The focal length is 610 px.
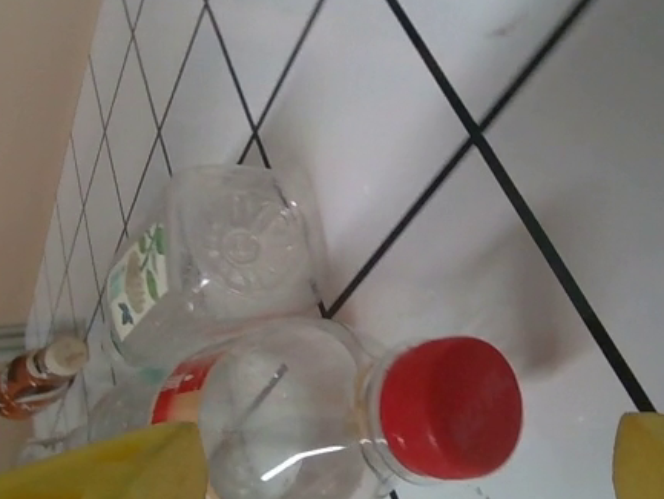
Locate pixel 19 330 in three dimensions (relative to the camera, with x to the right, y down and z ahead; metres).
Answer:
(-0.467, 0.121, 0.963)

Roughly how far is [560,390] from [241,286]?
0.12 m

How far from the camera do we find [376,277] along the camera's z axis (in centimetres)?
20.8

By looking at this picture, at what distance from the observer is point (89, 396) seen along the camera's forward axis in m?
0.57

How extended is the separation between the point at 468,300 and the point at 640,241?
2.17 inches

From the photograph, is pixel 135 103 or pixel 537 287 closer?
pixel 537 287

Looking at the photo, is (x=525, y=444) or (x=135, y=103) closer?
(x=525, y=444)

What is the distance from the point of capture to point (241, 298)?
21.8 cm

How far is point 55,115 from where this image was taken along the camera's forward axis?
2.167ft

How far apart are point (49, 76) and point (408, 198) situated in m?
0.55

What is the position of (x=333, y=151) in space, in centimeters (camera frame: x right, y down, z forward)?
(0.1, -3.7, 22.8)

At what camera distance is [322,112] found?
9.22 inches

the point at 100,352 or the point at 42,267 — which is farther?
the point at 42,267

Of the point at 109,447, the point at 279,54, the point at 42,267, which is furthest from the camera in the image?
the point at 42,267

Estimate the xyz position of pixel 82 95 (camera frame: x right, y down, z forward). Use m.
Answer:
(-0.235, -0.146, 0.593)

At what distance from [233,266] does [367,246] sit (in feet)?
0.16

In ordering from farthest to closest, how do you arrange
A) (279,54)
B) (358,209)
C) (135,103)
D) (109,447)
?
(135,103) → (279,54) → (358,209) → (109,447)

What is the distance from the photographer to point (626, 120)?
128 mm

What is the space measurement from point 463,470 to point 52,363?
51.8cm

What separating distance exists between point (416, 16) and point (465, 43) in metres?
0.03

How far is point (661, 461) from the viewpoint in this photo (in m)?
0.07

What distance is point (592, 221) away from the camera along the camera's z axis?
0.14m

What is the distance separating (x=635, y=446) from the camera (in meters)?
0.08
